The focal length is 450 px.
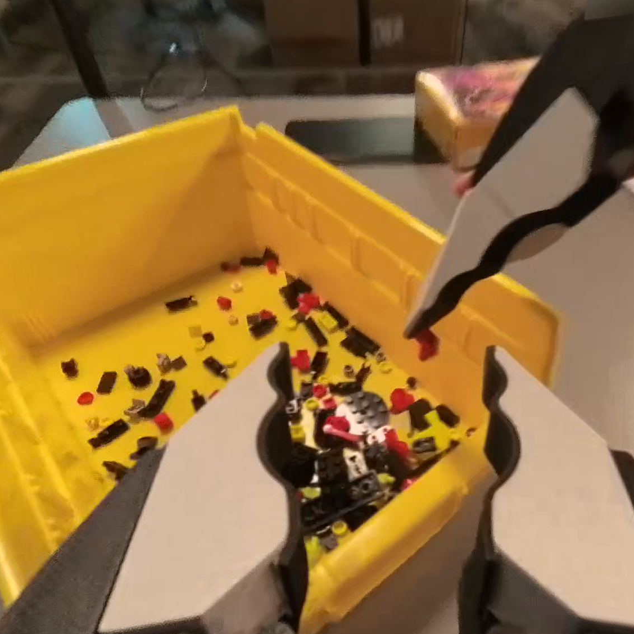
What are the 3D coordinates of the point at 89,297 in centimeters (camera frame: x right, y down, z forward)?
(-15.5, -0.6, 36.0)

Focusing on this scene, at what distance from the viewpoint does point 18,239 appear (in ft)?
1.06

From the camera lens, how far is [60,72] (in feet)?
9.80

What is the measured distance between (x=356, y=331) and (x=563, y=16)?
3.97 meters

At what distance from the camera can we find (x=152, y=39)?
3362mm

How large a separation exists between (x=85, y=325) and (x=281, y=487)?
322mm

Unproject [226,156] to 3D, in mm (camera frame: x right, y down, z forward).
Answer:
(-59, -109, 370)

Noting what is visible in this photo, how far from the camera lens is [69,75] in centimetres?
295.7

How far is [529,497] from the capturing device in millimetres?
71

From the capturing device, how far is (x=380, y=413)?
26.9 cm

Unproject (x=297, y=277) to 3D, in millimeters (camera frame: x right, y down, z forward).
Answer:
(-11, -25, 374)

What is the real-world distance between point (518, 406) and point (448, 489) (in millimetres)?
105

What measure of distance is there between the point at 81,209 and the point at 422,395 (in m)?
0.25

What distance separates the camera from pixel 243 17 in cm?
358.2

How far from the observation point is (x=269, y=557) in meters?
0.07

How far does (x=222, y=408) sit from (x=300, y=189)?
24.0cm

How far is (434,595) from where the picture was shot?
19.5cm
